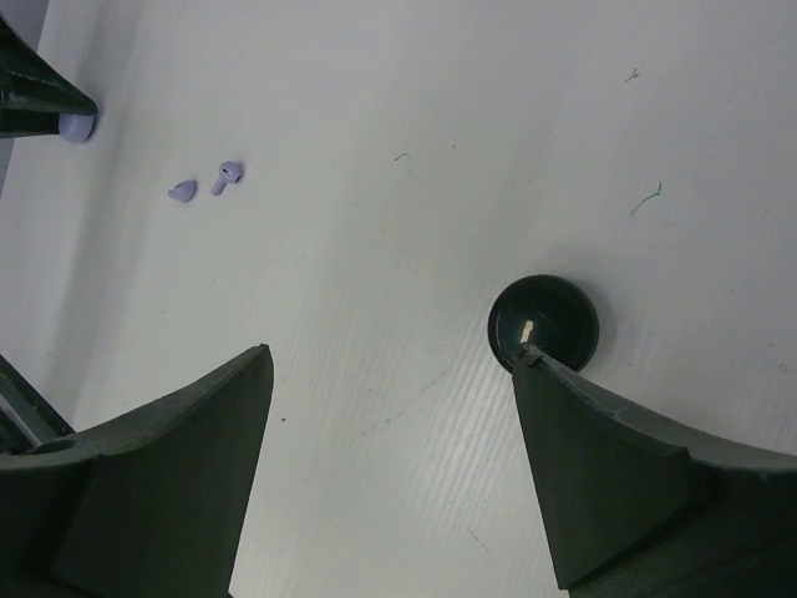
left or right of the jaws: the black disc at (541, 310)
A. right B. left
A

